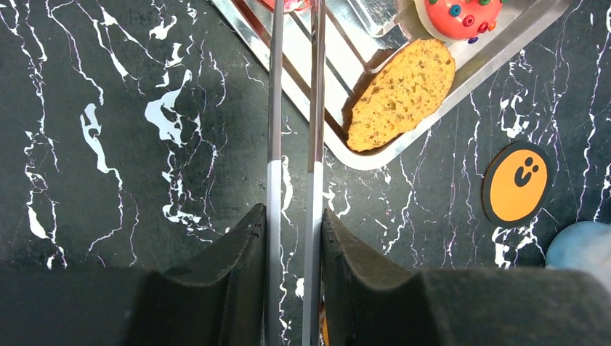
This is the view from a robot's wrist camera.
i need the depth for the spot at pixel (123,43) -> approximately 21.9cm
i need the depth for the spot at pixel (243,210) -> approximately 26.9cm
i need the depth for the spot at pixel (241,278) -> approximately 7.1cm
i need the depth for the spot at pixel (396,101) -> approximately 24.8cm
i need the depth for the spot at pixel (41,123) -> approximately 22.1cm
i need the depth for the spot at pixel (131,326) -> approximately 3.1cm
